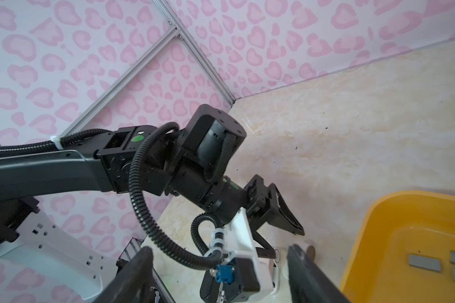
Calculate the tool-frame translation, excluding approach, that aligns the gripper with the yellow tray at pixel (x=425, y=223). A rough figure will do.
The sideways and vertical offset from the gripper's axis to the yellow tray at pixel (x=425, y=223) is 27 centimetres right and 11 centimetres down.
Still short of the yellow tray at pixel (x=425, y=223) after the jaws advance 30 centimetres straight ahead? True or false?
false
